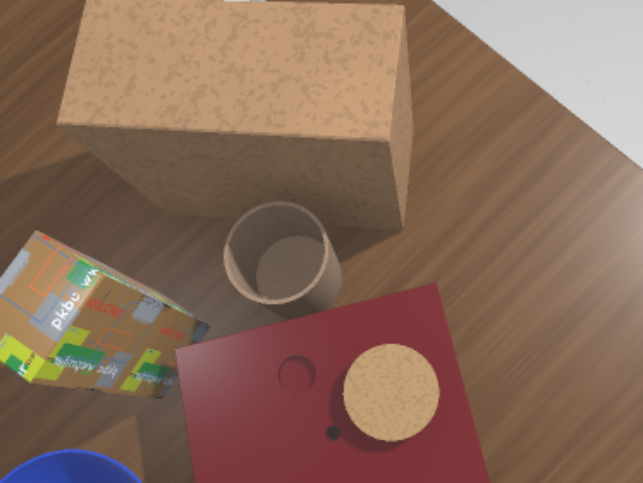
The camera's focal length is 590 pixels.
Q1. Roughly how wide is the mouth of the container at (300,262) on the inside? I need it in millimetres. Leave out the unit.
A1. 48

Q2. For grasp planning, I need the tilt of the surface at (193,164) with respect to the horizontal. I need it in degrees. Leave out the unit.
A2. 90

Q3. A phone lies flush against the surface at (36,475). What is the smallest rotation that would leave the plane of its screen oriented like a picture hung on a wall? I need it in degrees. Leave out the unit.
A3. 28

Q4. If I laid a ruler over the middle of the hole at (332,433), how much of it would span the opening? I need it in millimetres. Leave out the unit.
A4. 7

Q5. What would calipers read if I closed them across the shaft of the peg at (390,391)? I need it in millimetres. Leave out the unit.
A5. 44

